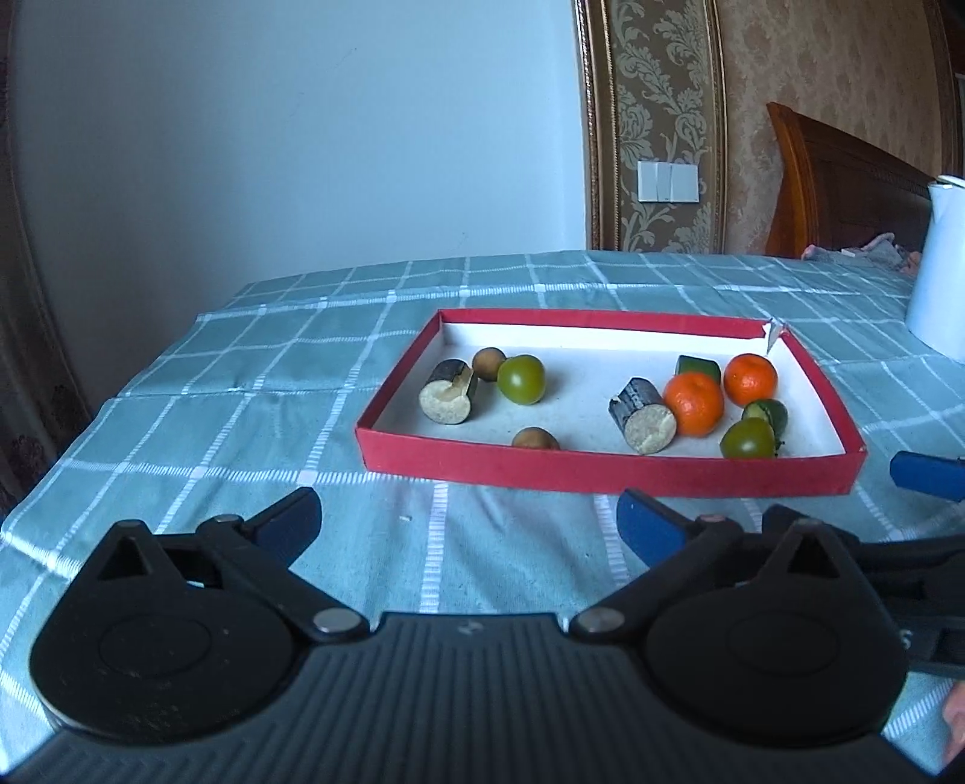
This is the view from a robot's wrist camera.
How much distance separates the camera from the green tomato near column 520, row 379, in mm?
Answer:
About 308 mm from the camera.
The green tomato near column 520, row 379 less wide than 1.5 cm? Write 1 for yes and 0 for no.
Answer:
0
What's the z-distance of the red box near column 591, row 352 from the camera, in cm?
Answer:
Somewhere near 38.1 cm.
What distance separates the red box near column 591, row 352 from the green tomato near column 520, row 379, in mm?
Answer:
Around 105 mm, point to point.
